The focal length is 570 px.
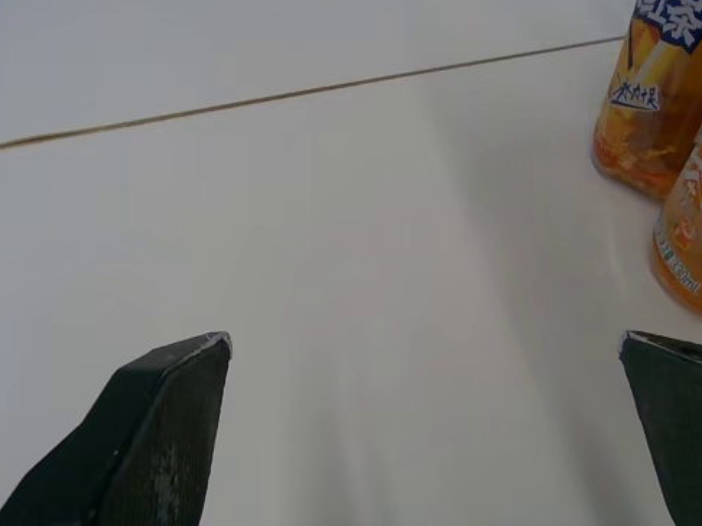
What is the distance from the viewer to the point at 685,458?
0.077 meters

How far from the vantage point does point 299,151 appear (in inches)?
10.08

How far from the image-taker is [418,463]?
6.48 inches

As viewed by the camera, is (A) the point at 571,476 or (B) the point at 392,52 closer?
(A) the point at 571,476

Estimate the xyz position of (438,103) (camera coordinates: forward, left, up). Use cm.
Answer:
(27.1, -4.1, 7.5)

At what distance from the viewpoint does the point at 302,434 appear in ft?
0.569

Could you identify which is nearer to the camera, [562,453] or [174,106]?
[562,453]

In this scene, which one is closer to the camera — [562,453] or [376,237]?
[562,453]

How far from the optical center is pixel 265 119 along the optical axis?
272 mm

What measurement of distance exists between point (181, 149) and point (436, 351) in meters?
0.152

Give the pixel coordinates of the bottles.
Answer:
(695, 117)

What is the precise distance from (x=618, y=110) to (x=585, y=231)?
5.0 cm

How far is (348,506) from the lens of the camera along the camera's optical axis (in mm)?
158

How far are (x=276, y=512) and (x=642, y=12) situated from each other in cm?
20.4

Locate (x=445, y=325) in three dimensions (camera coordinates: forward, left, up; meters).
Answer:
(0.194, -0.033, -0.022)

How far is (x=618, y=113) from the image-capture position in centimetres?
22.0

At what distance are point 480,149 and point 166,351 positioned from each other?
19.3 cm

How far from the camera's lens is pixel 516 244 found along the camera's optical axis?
0.215m
